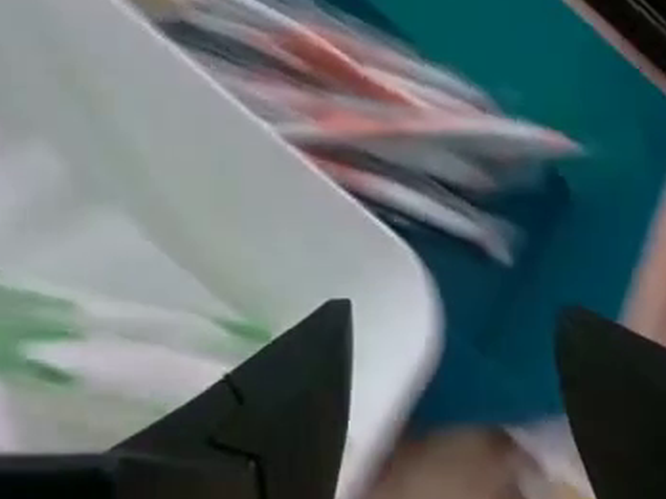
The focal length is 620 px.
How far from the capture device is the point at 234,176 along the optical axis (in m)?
0.165

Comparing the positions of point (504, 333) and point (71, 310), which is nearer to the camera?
point (71, 310)

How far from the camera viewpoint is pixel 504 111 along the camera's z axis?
0.307 m

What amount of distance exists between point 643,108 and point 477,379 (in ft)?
0.568

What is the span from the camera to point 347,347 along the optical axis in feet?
0.314

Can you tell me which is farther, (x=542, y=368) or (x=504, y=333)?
(x=504, y=333)

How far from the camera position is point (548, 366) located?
0.208 metres

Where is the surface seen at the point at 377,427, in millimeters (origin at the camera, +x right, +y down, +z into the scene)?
(10, 38, 133)

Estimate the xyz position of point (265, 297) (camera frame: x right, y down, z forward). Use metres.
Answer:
(-0.019, 0.013, 0.180)

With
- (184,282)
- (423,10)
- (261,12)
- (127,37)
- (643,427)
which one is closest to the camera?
(643,427)

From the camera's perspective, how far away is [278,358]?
8.4 centimetres

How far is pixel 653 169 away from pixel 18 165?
0.244 meters

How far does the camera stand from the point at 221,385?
0.252 feet

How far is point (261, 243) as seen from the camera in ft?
0.567

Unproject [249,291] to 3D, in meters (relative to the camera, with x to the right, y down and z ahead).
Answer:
(-0.023, 0.012, 0.182)

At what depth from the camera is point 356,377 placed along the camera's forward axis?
14.6cm

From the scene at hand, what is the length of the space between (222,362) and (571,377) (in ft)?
0.338

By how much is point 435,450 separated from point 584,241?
0.112 metres

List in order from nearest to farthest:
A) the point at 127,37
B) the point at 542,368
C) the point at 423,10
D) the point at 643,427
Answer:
the point at 643,427
the point at 127,37
the point at 542,368
the point at 423,10

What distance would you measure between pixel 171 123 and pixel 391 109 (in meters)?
0.106

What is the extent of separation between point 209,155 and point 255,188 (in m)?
0.015

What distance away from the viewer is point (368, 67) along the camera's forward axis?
0.249 meters

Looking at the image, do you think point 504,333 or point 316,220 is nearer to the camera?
point 316,220
